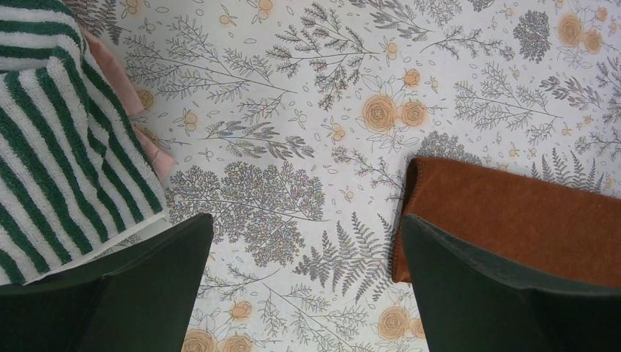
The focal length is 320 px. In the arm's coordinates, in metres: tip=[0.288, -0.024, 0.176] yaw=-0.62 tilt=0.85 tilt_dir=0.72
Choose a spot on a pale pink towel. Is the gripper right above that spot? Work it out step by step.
Pale pink towel: pixel (121, 83)
Going straight down, the gripper lands at: (265, 190)
Gap right in the picture ≈ -0.124 m
Gap up in the picture ≈ 0.095 m
Picture right, in the arm's axes = (cos(yaw), sin(yaw)) = (cos(-0.62), sin(-0.62)) = (0.814, -0.581)
Picture up, in the arm's axes = (-sin(yaw), cos(yaw)) = (0.581, 0.814)
Move = gap right * picture right + gap up * picture up = -0.124 * (0.814, -0.581) + 0.095 * (0.581, 0.814) = (-0.046, 0.149) m
Goal = tip + move = (0.288, -0.024) + (-0.046, 0.149) = (0.242, 0.125) m
Distance to move = sqrt((-0.046)^2 + 0.149^2) = 0.156 m
Lined up (within 0.02 m)? 0.156 >= 0.02, so no
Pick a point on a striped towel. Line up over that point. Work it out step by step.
Striped towel: pixel (58, 147)
Going straight down, the gripper lands at: (265, 190)
Gap right in the picture ≈ -0.156 m
Gap up in the picture ≈ 0.039 m
Picture right, in the arm's axes = (cos(yaw), sin(yaw)) = (cos(-0.62), sin(-0.62)) = (0.814, -0.581)
Picture up, in the arm's axes = (-sin(yaw), cos(yaw)) = (0.581, 0.814)
Move = gap right * picture right + gap up * picture up = -0.156 * (0.814, -0.581) + 0.039 * (0.581, 0.814) = (-0.104, 0.122) m
Goal = tip + move = (0.288, -0.024) + (-0.104, 0.122) = (0.184, 0.098) m
Distance to move = sqrt((-0.104)^2 + 0.122^2) = 0.160 m
Lined up before the move (within 0.02 m)? 0.160 >= 0.02, so no
